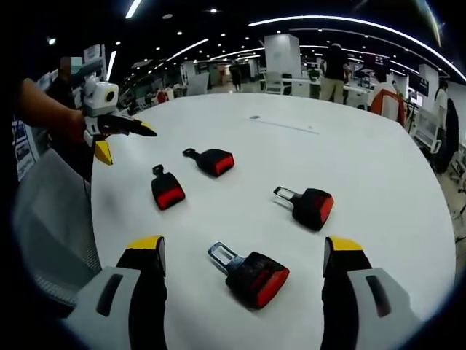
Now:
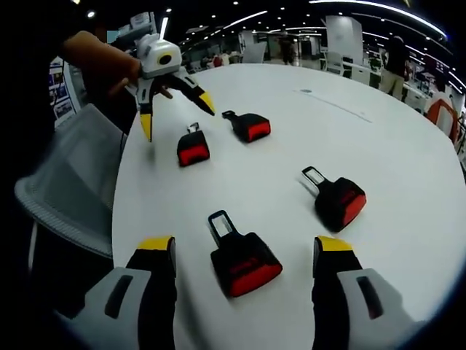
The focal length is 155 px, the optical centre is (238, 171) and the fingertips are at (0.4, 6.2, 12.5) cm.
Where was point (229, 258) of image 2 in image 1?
[243, 277]
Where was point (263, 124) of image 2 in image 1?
[228, 157]
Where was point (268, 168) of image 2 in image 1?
[242, 196]
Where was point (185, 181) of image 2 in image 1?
[170, 223]
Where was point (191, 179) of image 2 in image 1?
[175, 220]
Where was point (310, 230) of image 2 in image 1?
[297, 236]
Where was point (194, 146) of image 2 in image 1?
[168, 189]
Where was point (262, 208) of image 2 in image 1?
[250, 231]
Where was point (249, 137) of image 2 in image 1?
[217, 172]
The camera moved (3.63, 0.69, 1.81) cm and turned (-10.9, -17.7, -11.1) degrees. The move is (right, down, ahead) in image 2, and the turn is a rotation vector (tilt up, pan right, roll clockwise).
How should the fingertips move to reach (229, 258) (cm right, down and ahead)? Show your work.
Same point in image 1: (243, 277)
Lens distortion: large, but it mostly cancels out here
Without the rotation = (243, 277) rotated by (10.9, 17.7, 11.1) degrees = (273, 245)
Disparity in x = 273 − 229 = 44 px
Pixels from centre = 273 − 238 = 35 px
Depth = (focal length × move right − pixels from centre × move ahead) ÷ disparity = (155 × 3.63 − 35 × 1.81) ÷ 44 = (562.65 − 63.35) ÷ 44 = 499.3 ÷ 44 = 11.3 cm
Right of the camera ≈ -0.7 cm
Down from the camera ≈ 7.1 cm
Offset = (right, down, depth) − fingertips = (-0.7, 7.1, 11.3) − (0.4, 6.2, 12.5) = (-1.1, 0.9, -1.2) cm
Between the fingers? yes
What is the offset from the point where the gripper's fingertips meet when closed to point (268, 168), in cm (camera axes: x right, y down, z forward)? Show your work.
Same point in image 1: (242, 196)
Lens distortion: small
Without the rotation = (242, 196) rotated by (10.9, 17.7, 11.1) degrees = (289, 172)
Disparity in x = 289 − 268 = 21 px
Pixels from centre = 289 − 238 = 51 px
Depth = (focal length × move right − pixels from centre × move ahead) ÷ disparity = (155 × 3.63 − 51 × 1.81) ÷ 21 = (562.65 − 92.31) ÷ 21 = 470.34 ÷ 21 = 22.4 cm
Right of the camera = (x − centre x) × depth ÷ focal length = (268 − 238) × 22.4 ÷ 155 = 4.3 cm
Down from the camera = (y − centre y) × depth ÷ focal length = (168 − 171) × 22.4 ÷ 155 = -0.4 cm
Offset = (right, down, depth) − fingertips = (4.3, -0.4, 22.4) − (0.4, 6.2, 12.5) = (3.9, -6.6, 9.9) cm
Between the fingers? no
